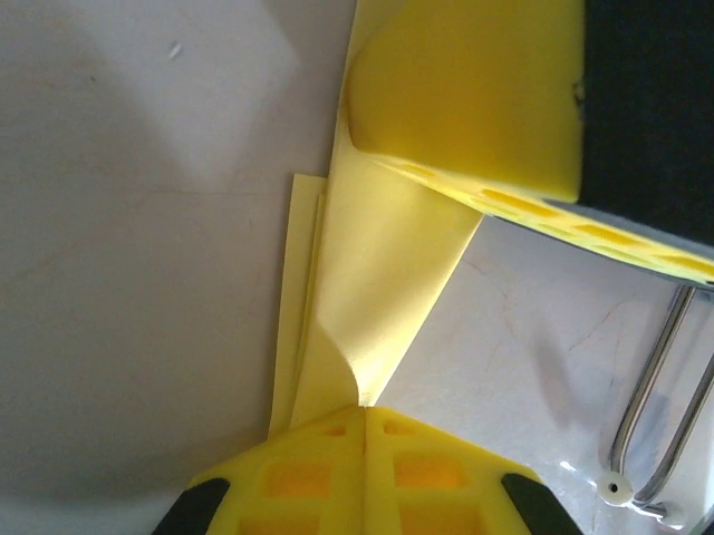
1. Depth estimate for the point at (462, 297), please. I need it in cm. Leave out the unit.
10.6
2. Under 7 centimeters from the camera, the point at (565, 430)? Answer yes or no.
no
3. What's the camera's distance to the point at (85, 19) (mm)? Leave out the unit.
53
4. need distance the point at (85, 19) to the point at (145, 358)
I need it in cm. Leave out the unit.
4.6
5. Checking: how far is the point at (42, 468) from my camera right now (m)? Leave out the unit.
0.062
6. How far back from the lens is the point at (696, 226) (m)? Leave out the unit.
0.039
